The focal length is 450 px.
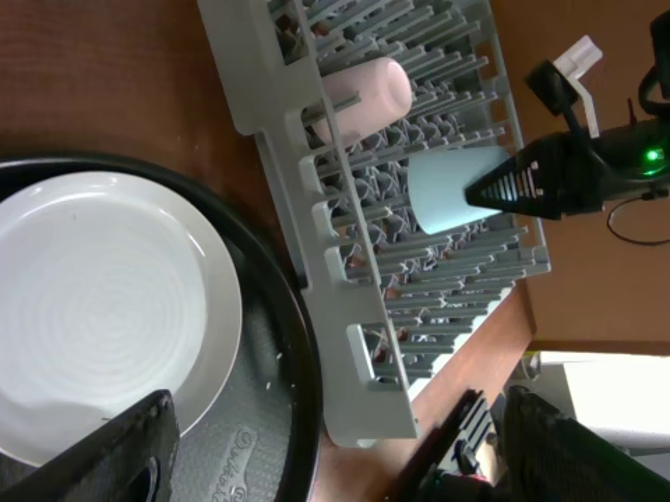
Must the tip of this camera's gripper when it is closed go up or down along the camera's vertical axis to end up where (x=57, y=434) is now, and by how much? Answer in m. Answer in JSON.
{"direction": "down", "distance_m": 0.076}

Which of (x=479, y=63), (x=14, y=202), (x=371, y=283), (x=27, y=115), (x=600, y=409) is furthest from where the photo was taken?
(x=600, y=409)

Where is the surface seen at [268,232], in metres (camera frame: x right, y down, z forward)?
(-0.062, -0.018, 0.427)

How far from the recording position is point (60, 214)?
28.7 cm

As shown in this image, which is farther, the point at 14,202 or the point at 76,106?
the point at 76,106

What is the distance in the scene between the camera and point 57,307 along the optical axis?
0.928 feet

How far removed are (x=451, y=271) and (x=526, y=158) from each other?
0.252 m

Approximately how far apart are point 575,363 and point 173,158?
8.193ft

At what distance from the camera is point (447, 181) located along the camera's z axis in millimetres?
404

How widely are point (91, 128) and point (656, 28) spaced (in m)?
0.411

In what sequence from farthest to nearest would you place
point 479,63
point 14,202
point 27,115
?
point 479,63, point 27,115, point 14,202

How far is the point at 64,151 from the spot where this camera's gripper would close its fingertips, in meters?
0.270

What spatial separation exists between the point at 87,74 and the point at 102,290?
0.509 feet

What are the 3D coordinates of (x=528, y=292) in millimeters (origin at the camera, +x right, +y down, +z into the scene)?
(398, 85, 922)

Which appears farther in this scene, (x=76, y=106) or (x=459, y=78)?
(x=459, y=78)

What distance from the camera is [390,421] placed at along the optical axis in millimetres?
397

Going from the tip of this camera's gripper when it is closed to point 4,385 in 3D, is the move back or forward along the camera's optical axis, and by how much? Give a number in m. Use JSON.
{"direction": "forward", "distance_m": 0.162}

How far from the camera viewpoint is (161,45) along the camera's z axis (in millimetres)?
371

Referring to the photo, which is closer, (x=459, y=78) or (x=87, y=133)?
(x=87, y=133)

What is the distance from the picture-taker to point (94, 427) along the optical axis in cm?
28.8

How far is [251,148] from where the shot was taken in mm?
426

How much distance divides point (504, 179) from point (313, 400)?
256 millimetres

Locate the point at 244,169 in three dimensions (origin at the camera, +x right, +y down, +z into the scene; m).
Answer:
(-0.082, -0.075, 0.417)

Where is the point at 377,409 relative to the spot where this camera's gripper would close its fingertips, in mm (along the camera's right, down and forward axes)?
(37, 107, 307)

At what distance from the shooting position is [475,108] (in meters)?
0.703

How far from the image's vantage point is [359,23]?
0.545 meters

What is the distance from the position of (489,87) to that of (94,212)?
2.071 feet
